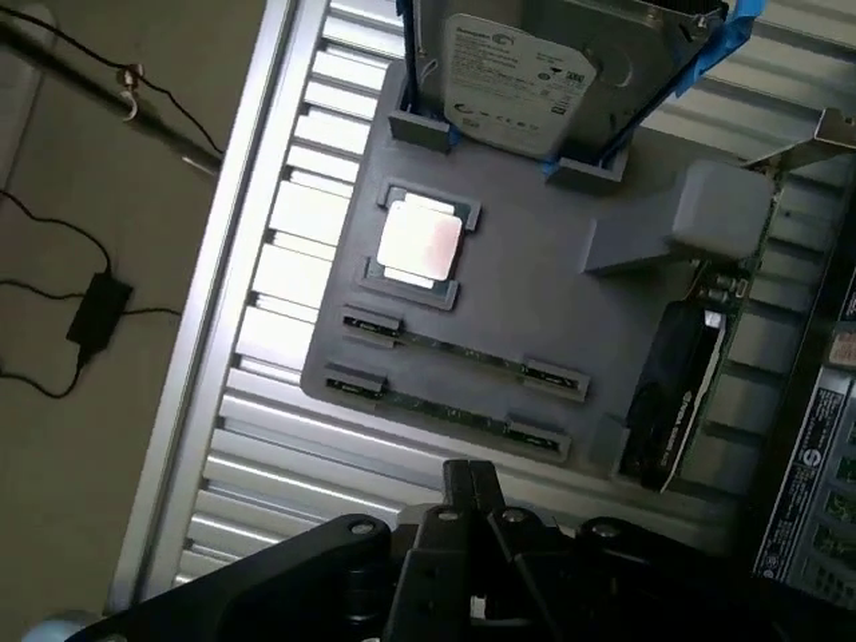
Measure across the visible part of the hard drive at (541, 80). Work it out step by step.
Physical size ~ 11.2 cm
Endpoints: (417, 80), (673, 80)
Size in the image = 673 - 417 = 256 px
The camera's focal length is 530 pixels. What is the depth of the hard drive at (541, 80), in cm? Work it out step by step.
Distance from the camera = focal length * physical size / size in the image = 530 * 11.2 / 256 = 23.2 cm
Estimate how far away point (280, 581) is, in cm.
8.6
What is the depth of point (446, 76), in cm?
23.6
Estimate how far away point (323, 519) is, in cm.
32.6
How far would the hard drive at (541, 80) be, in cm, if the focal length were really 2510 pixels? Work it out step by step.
Distance from the camera = focal length * physical size / size in the image = 2510 * 11.2 / 256 = 109.8 cm
